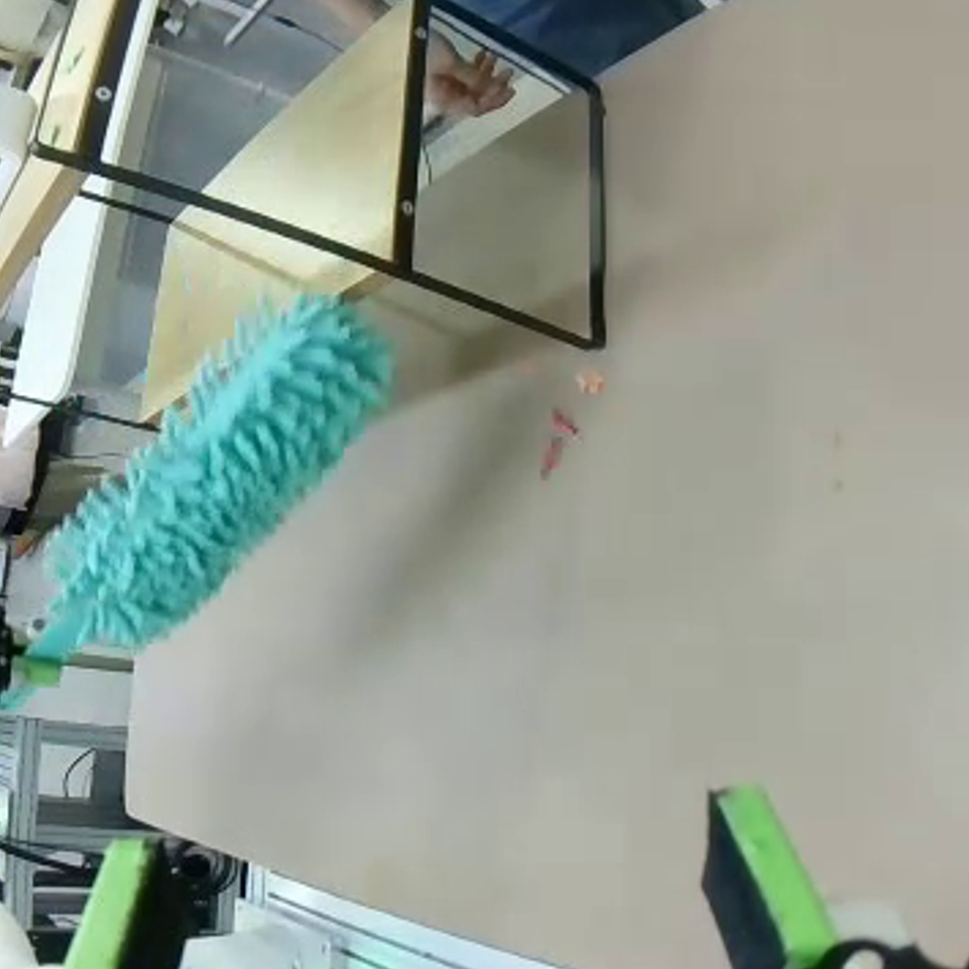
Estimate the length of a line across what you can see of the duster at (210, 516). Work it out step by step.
Actual size ≈ 9.6 cm
Edges: (138, 452), (250, 552)
Size in the image = √((250 - 138)² + (552 - 452)²) = 150 px
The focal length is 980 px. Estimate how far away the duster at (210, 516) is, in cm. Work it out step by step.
Depth = focal length · actual size / size in the image = 980 · 9.6 / 150 = 62.7 cm
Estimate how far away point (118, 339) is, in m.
2.267
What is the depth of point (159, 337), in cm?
83.0
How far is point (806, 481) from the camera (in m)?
0.464
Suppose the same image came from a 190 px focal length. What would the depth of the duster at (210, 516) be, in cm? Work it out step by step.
Depth = focal length · actual size / size in the image = 190 · 9.6 / 150 = 12.2 cm
